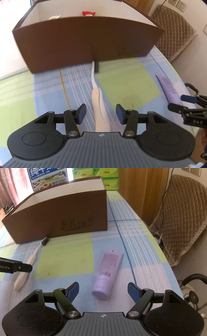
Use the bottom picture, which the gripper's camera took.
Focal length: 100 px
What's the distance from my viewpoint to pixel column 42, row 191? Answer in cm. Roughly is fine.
I'd say 36 cm.
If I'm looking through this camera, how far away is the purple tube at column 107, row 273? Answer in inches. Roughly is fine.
7 in or so.
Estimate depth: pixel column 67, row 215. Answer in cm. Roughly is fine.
That's 24 cm.
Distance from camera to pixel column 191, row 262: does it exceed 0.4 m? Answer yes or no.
Yes.
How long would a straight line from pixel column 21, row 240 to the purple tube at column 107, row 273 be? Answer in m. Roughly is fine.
Best guess: 0.32 m.
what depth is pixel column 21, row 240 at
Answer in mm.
276 mm or so.
